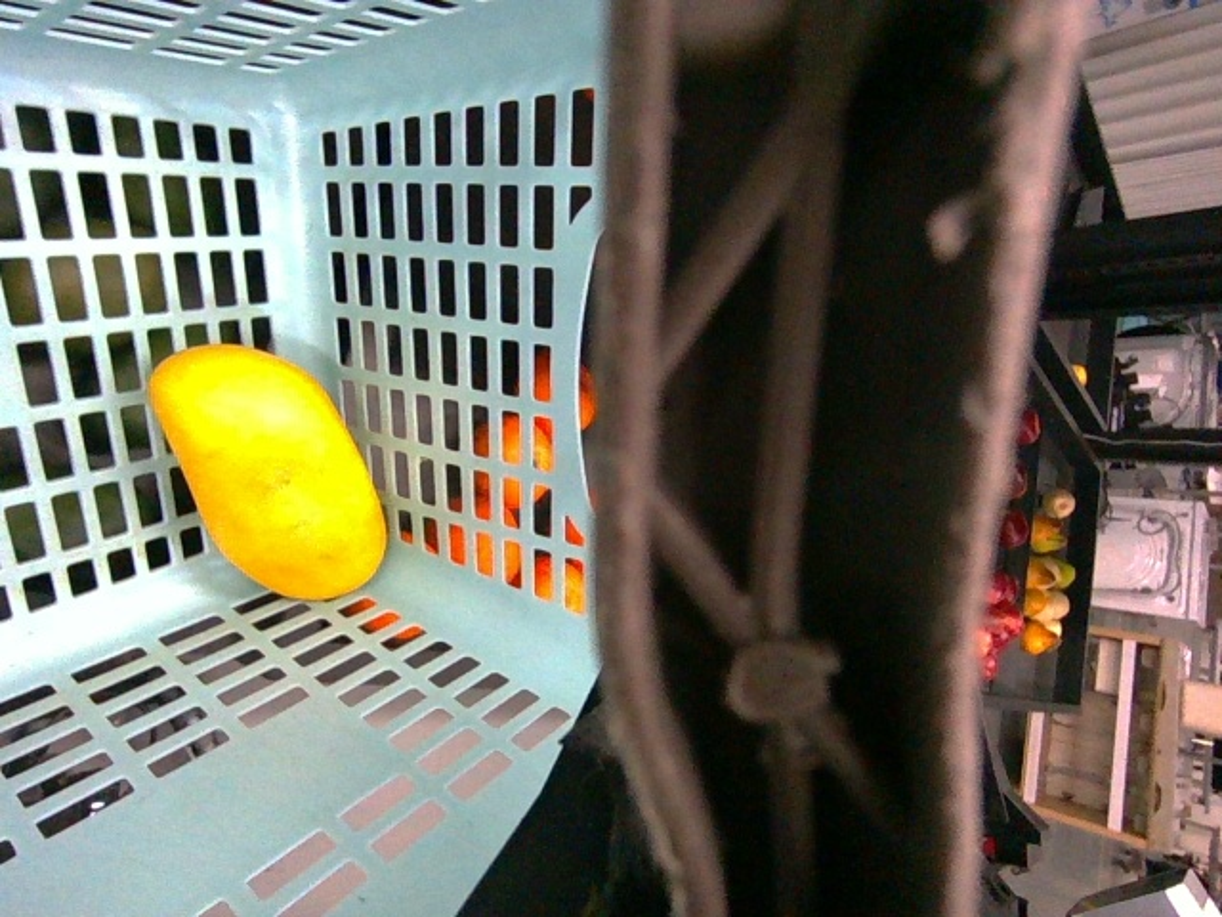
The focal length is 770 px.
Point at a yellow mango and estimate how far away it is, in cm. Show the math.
Position in the image: (273, 467)
Edges: (219, 345), (330, 597)
Span in the image = sqrt((330 - 219)^2 + (597 - 345)^2) = 275 px
Physical span: about 10.5 cm
Distance from the camera = focal length * physical span / span in the image = 770 * 10.5 / 275 = 29.4 cm
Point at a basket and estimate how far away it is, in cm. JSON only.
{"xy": [340, 186], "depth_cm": 28.4}
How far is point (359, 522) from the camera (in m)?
0.302
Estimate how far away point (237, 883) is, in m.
0.197
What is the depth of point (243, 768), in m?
0.232
